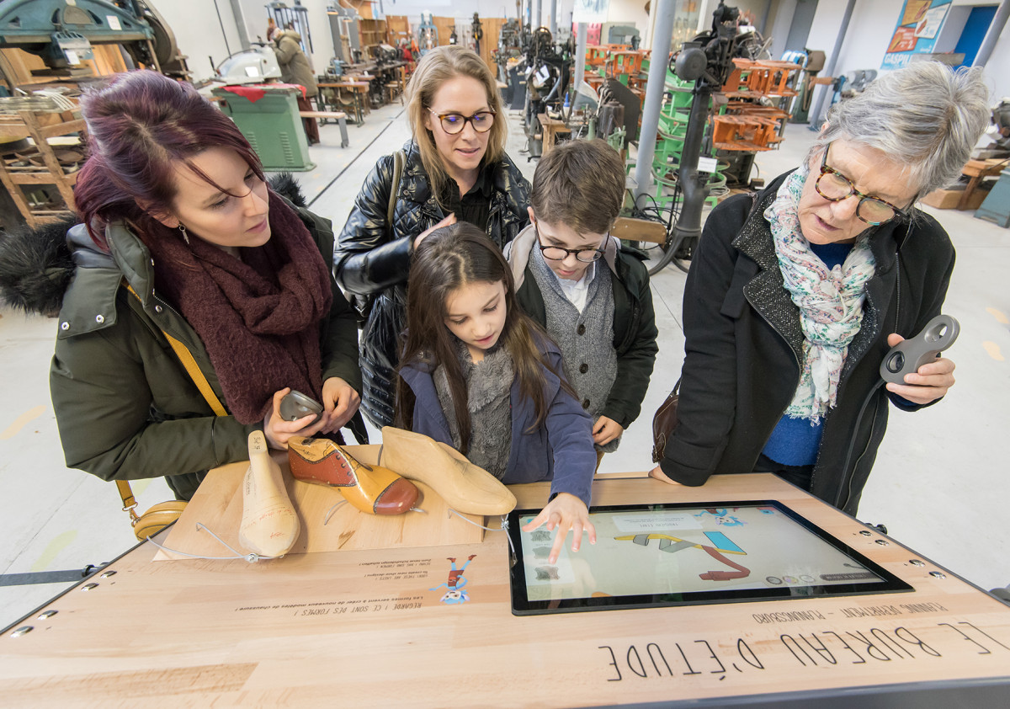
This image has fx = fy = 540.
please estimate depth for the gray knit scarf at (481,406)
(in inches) 37.2 inches or so.
